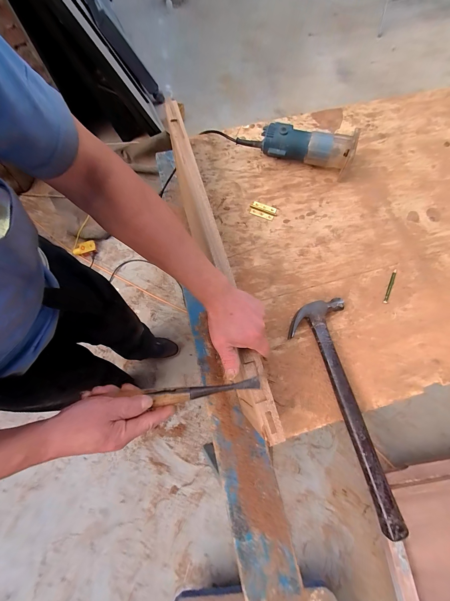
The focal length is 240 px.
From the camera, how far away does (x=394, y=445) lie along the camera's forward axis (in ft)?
3.672

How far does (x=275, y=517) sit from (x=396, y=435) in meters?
0.857

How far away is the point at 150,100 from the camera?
5.065 feet

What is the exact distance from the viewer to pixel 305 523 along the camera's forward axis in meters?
0.986

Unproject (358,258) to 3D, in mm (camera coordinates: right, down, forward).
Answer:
(312, -98, 568)

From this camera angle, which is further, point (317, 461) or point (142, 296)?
point (142, 296)

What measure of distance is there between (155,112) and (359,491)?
7.581 ft

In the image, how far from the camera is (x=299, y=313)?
500 mm

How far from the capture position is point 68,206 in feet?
4.304

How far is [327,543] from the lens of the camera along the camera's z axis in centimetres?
97.8

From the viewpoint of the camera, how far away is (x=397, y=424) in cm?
115.3

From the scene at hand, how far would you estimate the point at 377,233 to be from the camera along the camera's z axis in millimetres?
593

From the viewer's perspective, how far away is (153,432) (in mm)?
1090

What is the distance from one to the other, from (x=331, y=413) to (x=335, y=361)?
0.327 feet

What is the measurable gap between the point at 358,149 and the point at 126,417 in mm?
822

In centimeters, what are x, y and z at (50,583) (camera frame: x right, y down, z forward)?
(-66.0, 106.9, 91.8)

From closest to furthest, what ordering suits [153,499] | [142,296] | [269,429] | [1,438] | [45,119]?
[45,119] < [1,438] < [269,429] < [153,499] < [142,296]

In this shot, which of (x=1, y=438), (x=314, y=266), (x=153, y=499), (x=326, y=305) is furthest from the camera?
(x=153, y=499)

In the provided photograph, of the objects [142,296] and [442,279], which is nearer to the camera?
[442,279]

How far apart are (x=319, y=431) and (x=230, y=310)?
1022 millimetres

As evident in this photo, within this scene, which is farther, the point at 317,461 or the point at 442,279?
the point at 317,461

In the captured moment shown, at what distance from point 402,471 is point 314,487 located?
1.133 feet

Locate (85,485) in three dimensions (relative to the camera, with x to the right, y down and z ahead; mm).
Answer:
(-589, 782, 1026)
